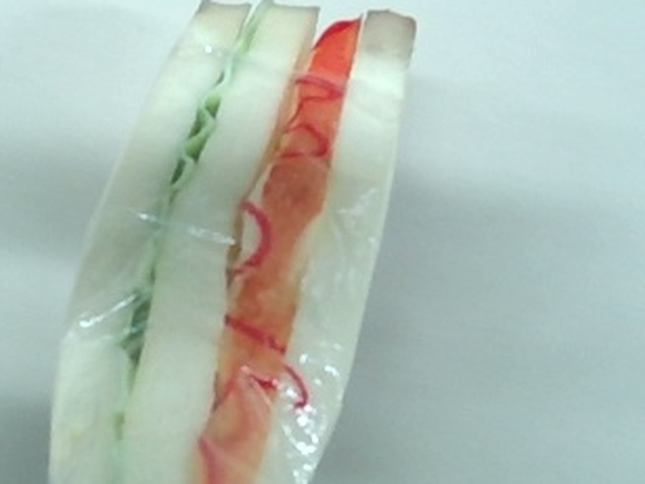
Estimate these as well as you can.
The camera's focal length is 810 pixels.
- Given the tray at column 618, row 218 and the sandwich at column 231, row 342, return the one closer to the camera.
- The sandwich
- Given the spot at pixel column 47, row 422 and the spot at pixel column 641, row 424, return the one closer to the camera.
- The spot at pixel column 47, row 422
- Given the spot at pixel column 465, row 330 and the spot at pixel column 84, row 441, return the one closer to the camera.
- The spot at pixel column 84, row 441
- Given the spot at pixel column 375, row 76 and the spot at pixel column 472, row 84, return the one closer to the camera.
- The spot at pixel column 375, row 76
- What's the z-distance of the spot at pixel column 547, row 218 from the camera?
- 257mm
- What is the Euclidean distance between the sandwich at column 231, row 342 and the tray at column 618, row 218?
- 176mm
